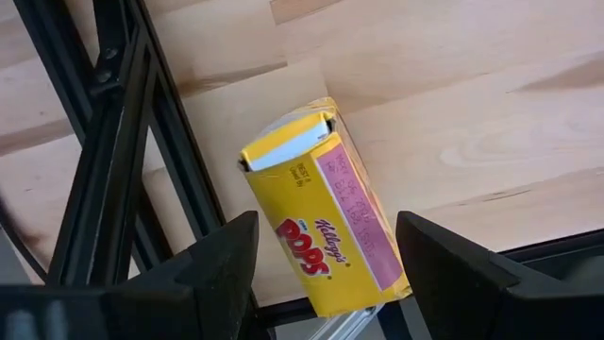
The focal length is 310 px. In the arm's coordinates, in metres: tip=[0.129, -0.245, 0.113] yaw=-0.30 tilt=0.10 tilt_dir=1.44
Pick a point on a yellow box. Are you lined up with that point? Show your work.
Yellow box: pixel (300, 161)
Spot straight below the gripper: (331, 222)
Offset right in the image ≈ -0.011 m
Offset up in the image ≈ 0.024 m
Image right, in the arm's axes = (cos(yaw), sin(yaw)) = (cos(-0.30), sin(-0.30)) = (0.955, -0.296)
Image up, in the arm's axes = (-sin(yaw), cos(yaw)) = (0.296, 0.955)
Move = offset right · image right + offset up · image up = -0.011 · (0.955, -0.296) + 0.024 · (0.296, 0.955) = (-0.003, 0.026) m
Target = tip + move = (0.129, -0.245) + (-0.003, 0.026) = (0.126, -0.219) m
Length of the move = √((-0.003)² + 0.026²) = 0.026 m
Lined up (within 0.02 m)? 0.026 ≥ 0.02, so no
